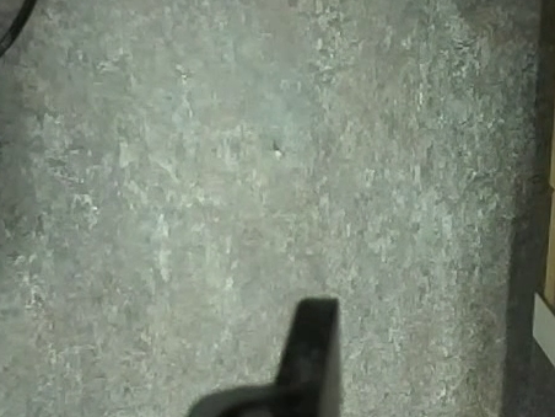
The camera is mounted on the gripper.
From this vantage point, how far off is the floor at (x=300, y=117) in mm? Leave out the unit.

895

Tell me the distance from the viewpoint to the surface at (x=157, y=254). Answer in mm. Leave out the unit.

936

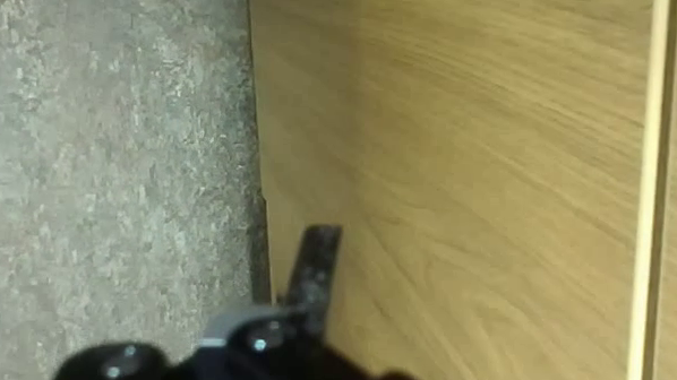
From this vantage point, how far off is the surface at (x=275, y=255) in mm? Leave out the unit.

767

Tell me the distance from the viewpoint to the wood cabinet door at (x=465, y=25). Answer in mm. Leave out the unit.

324

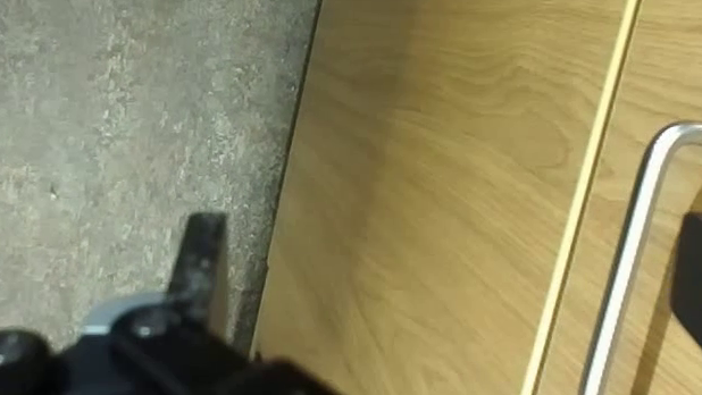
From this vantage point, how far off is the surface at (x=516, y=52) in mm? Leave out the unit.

433

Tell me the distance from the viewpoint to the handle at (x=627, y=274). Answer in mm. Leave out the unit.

290

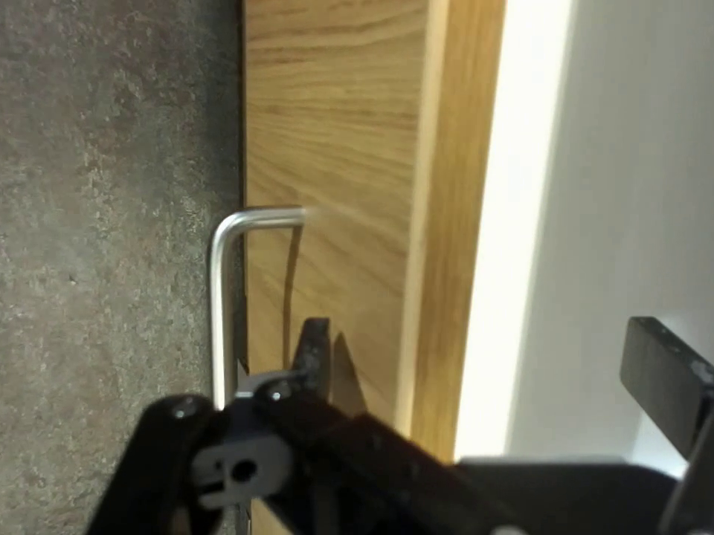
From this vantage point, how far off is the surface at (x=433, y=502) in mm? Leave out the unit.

77

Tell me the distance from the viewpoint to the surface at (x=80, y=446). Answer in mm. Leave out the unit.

951

